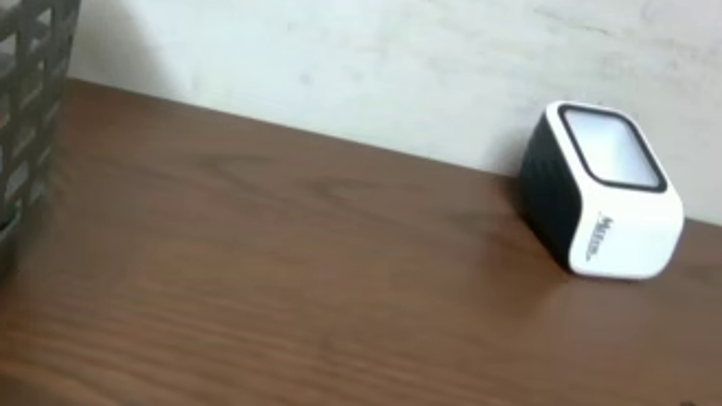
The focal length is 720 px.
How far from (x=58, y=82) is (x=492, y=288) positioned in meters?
0.295

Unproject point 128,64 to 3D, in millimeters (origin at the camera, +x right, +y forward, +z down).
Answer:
(-189, 568, -112)

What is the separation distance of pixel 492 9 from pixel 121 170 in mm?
307

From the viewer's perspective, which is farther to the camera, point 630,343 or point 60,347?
point 630,343

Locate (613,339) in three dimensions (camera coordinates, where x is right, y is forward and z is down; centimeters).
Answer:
(15.8, 46.3, 8.7)

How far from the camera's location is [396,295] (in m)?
0.439

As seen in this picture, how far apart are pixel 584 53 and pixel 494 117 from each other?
0.084m

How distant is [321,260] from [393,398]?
11.8cm

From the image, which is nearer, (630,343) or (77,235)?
(77,235)

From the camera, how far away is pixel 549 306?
47.8cm

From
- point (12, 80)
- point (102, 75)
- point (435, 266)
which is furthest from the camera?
point (102, 75)

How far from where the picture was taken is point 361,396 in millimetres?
354

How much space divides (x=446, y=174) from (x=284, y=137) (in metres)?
0.140

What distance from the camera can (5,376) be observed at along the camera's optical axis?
0.299 metres

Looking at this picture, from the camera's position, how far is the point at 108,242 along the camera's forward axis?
405 mm

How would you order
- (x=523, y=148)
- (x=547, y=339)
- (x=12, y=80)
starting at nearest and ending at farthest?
(x=12, y=80), (x=547, y=339), (x=523, y=148)

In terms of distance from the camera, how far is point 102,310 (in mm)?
353

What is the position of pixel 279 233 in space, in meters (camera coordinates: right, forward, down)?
(-0.054, 0.463, 0.020)

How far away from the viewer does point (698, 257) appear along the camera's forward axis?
0.604 meters

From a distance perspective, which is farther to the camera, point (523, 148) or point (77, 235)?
point (523, 148)

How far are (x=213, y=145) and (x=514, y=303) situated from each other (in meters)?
0.249

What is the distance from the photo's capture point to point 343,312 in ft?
1.342

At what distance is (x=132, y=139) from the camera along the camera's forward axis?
51.8cm
